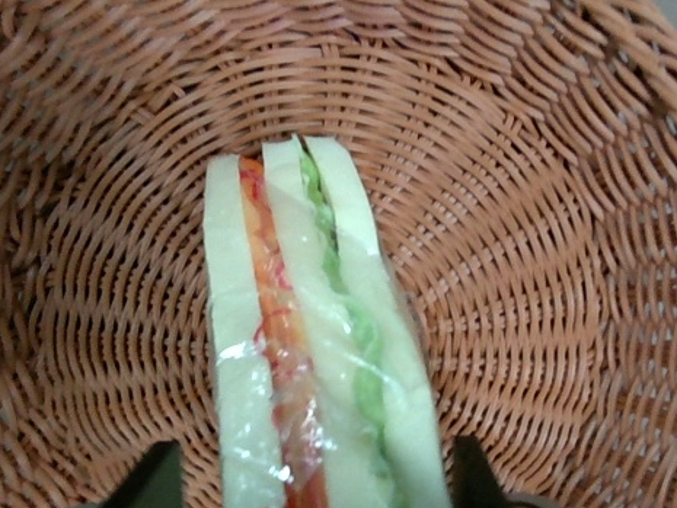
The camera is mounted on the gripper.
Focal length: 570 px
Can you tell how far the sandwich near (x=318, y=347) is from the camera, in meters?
0.137 meters
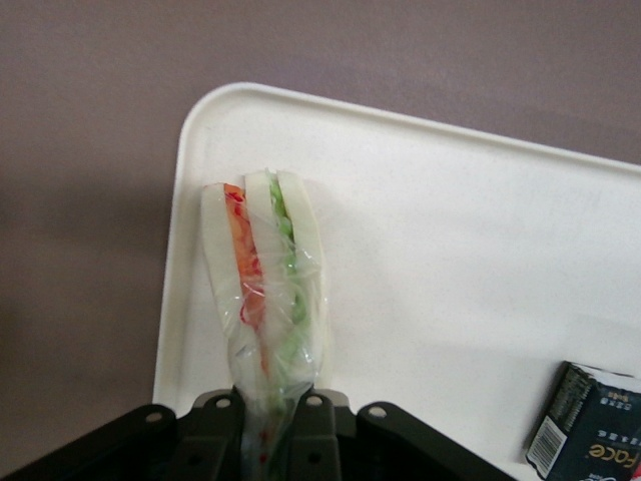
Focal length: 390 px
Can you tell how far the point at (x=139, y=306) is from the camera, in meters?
0.224 meters
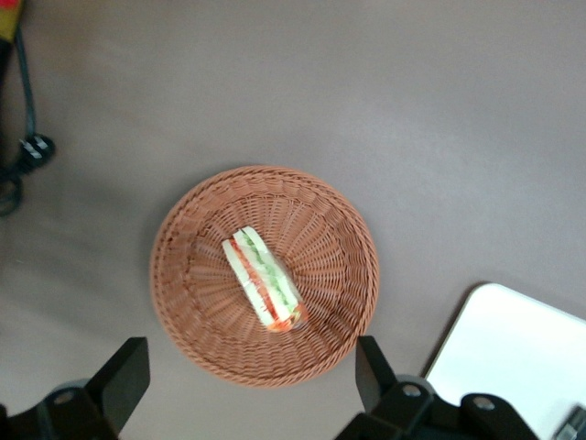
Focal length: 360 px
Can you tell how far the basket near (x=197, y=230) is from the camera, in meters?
0.483 meters
